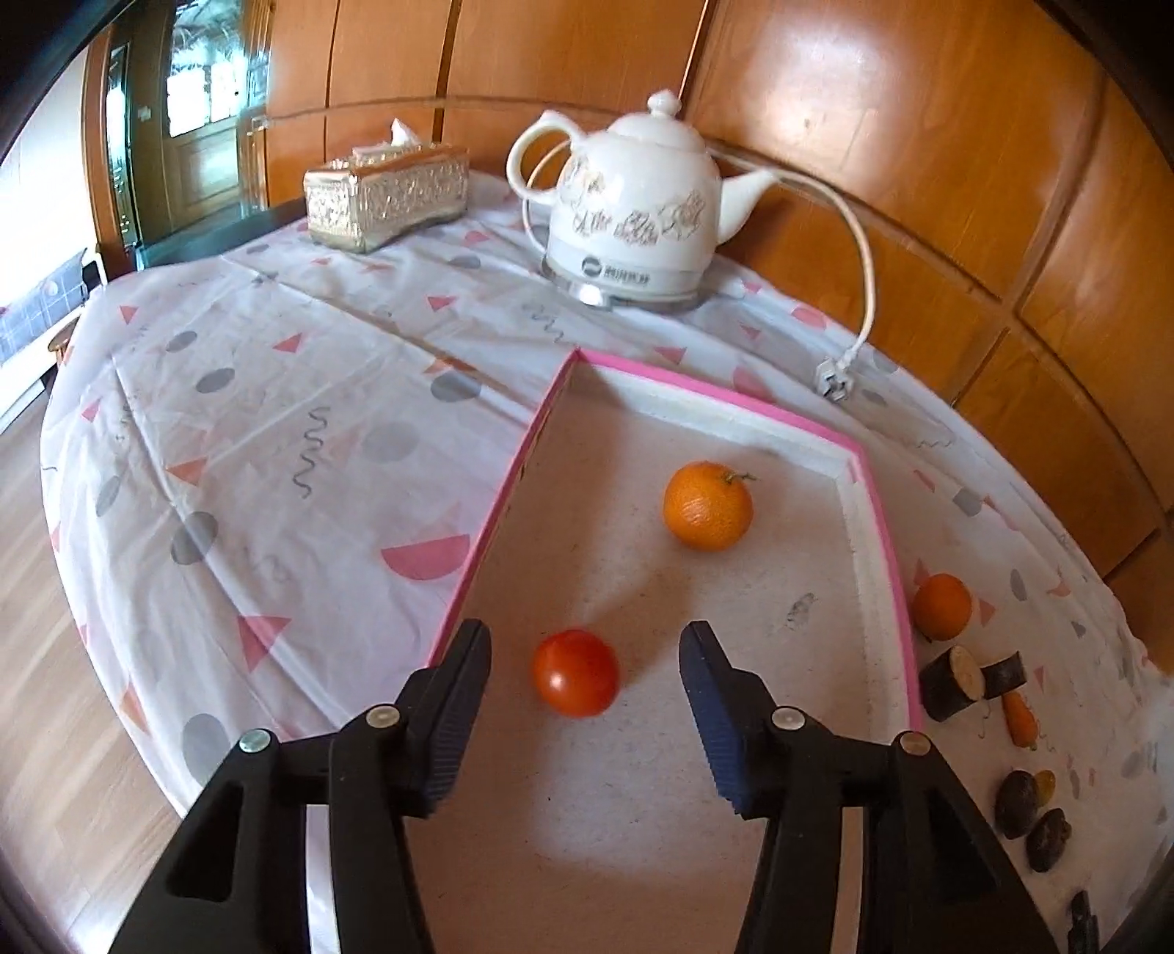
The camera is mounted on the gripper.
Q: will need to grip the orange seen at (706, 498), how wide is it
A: 1.6 inches.
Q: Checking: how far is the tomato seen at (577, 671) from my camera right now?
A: 5.2 inches.
